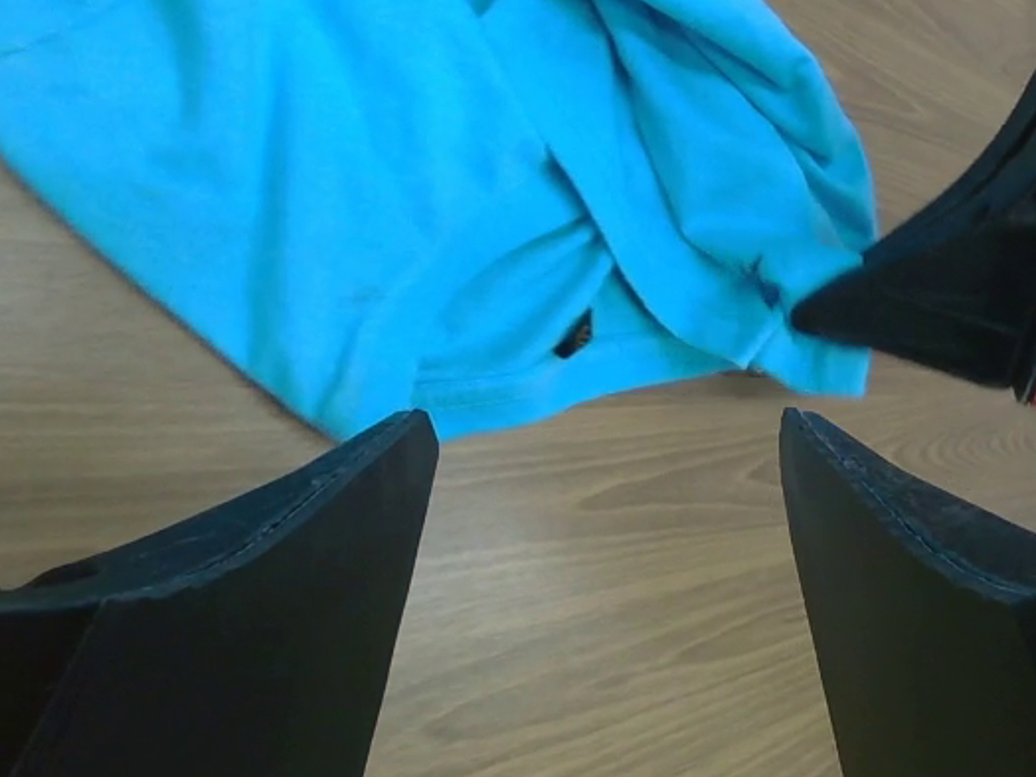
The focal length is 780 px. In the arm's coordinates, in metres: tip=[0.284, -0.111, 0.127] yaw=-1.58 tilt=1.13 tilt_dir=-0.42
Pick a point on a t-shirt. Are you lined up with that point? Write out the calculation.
T-shirt: at (396, 113)
Spot straight below the gripper: (365, 420)
Gap right in the image ~ 0.003 m
Gap up in the image ~ 0.096 m
Image right, in the arm's axes = (cos(yaw), sin(yaw)) = (cos(-1.58), sin(-1.58)) = (-0.009, -1.000)
Image up, in the arm's axes = (-sin(yaw), cos(yaw)) = (1.000, -0.009)
Move = gap right * image right + gap up * image up = 0.003 * (-0.009, -1.000) + 0.096 * (1.000, -0.009) = (0.096, -0.004) m
New position = tip + move = (0.284, -0.111) + (0.096, -0.004) = (0.380, -0.115) m
Length of the move = sqrt(0.096**2 + (-0.004)**2) = 0.096 m
Lined up (within 0.02 m)? 0.096 >= 0.02, so no
